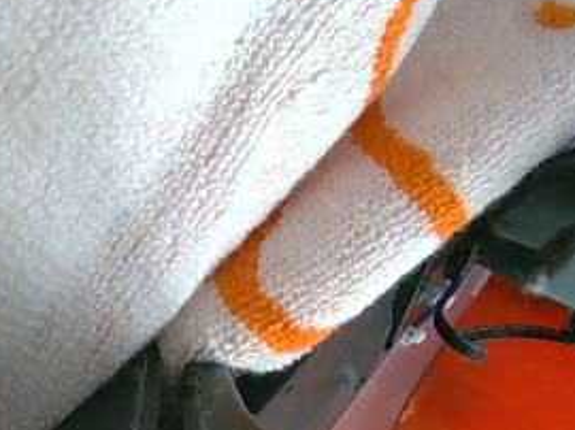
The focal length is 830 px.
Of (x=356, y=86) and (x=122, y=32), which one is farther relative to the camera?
(x=356, y=86)

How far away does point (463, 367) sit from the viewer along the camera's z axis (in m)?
0.81

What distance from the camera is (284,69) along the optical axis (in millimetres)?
127

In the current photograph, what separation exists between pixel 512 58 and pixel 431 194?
0.093 feet

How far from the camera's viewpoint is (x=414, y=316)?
17.15 inches

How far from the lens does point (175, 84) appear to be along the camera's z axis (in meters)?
0.11

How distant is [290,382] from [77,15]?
0.22 metres

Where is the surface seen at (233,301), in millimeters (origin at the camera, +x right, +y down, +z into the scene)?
(-9, 15, 139)

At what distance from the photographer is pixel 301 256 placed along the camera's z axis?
14.2cm

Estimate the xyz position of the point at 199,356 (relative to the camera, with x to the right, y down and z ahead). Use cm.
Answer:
(-1.4, 2.2, 12.9)

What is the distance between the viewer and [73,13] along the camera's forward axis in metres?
0.09

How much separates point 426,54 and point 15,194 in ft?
0.28

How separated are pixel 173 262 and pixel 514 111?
6.4cm

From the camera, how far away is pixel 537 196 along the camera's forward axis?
0.16 meters

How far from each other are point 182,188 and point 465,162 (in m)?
0.05

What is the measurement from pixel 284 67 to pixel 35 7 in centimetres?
4.8

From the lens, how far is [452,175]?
14.4 centimetres

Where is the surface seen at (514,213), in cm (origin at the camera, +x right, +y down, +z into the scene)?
(4.1, 0.0, 15.7)

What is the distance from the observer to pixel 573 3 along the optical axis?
0.498ft
